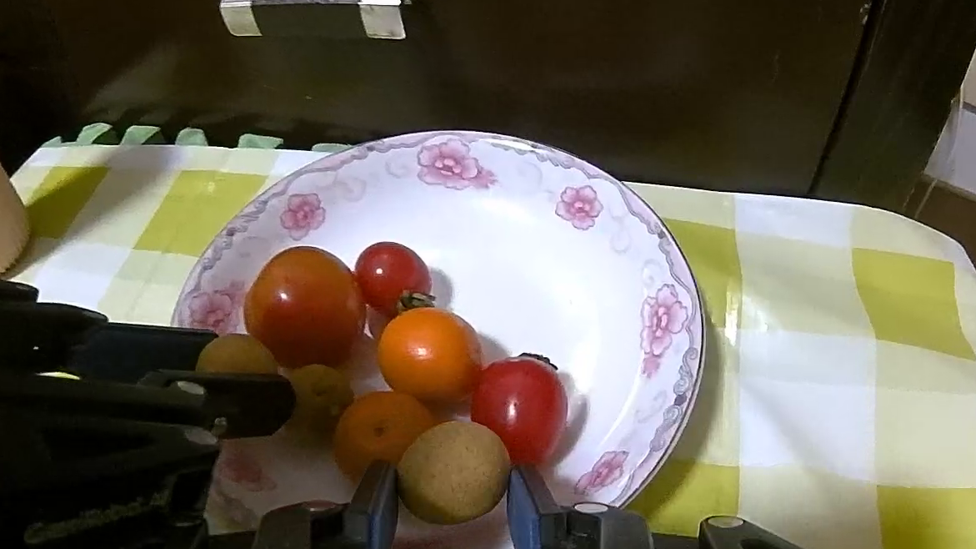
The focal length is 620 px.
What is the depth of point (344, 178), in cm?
25.7
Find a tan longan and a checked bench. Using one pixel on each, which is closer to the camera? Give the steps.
Tan longan: at (454, 472), depth ≈ 13.7 cm
Checked bench: at (861, 355), depth ≈ 20.5 cm
Compare the depths: 13.7 < 20.5
Answer: tan longan
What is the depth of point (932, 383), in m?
0.191
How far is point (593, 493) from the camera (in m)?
0.168
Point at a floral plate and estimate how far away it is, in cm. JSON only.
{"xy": [528, 222], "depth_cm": 25.2}
